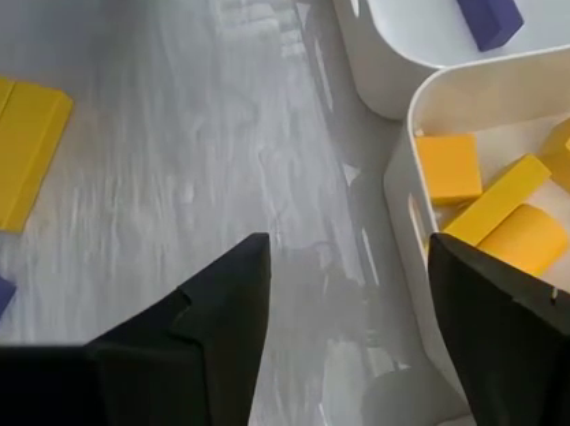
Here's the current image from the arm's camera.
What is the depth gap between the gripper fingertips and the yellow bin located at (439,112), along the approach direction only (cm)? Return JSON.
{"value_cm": 10.1}
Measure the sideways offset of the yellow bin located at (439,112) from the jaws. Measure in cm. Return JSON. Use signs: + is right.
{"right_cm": 5.3}
